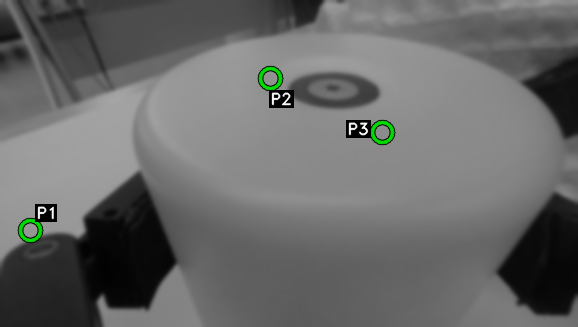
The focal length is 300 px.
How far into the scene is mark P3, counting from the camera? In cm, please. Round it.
Looks like 6 cm.
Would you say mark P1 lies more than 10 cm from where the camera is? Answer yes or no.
Yes
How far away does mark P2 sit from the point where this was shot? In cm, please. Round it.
Around 7 cm.
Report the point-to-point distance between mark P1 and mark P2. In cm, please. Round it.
Looks like 22 cm.
